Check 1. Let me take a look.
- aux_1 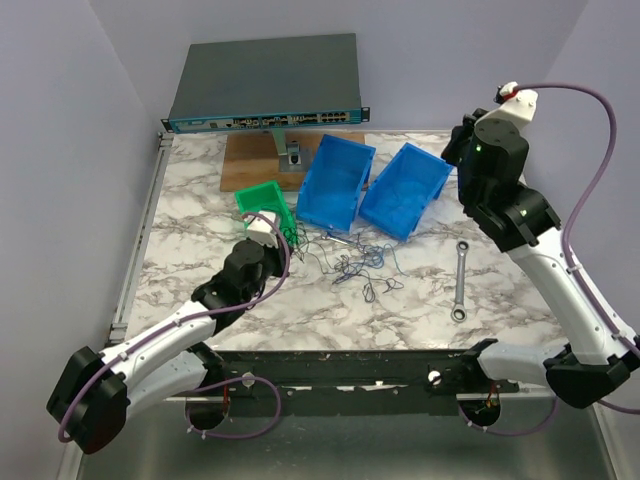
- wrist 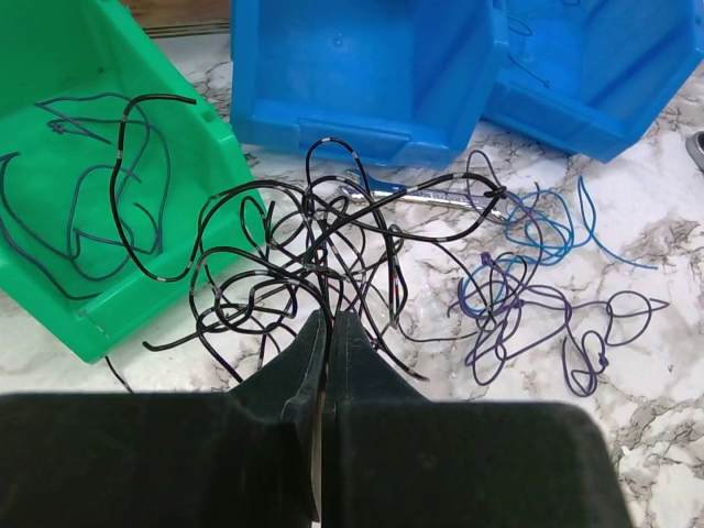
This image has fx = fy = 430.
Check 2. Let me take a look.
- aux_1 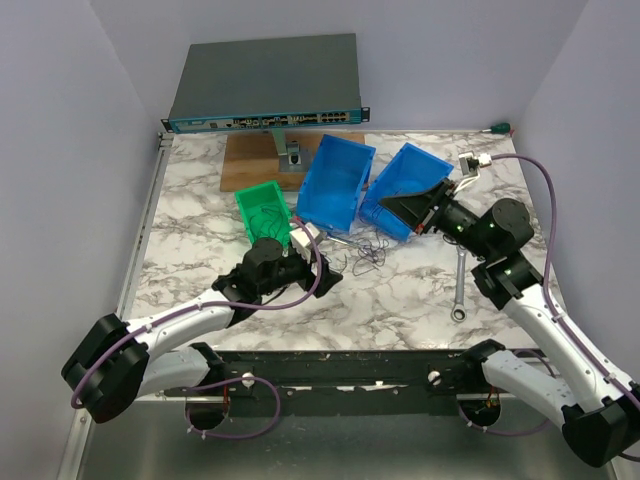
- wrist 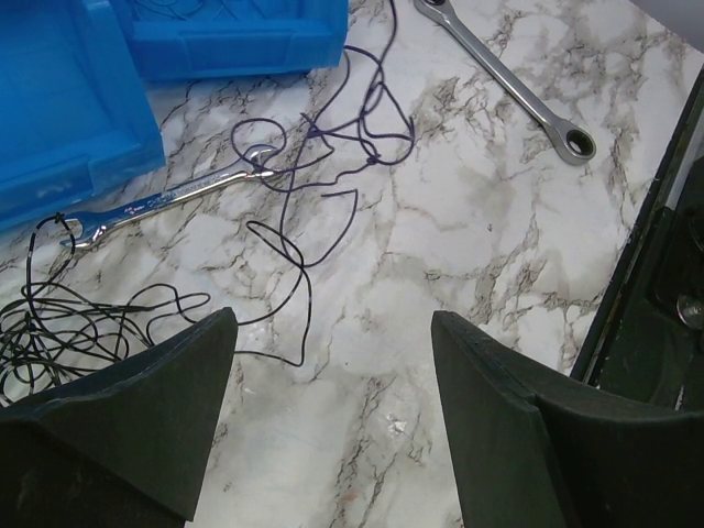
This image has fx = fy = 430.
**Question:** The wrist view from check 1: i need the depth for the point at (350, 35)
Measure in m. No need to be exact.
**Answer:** Depth: 0.35 metres.

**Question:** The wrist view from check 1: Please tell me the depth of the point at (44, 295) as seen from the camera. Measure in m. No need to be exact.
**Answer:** That's 0.19 metres.

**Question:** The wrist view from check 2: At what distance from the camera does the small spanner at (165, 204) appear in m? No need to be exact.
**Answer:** Around 0.28 metres.

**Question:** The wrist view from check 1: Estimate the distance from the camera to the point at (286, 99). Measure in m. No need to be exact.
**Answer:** The point at (286, 99) sits about 0.32 metres away.

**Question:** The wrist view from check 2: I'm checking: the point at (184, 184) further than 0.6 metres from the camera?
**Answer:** Nope

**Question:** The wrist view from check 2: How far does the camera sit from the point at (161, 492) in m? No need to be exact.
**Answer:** It's roughly 0.09 metres from the lens.

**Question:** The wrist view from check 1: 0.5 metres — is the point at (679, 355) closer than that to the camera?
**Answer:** Yep

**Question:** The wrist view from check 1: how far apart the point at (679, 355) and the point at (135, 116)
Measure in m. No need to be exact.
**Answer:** I'd say 0.44 metres.

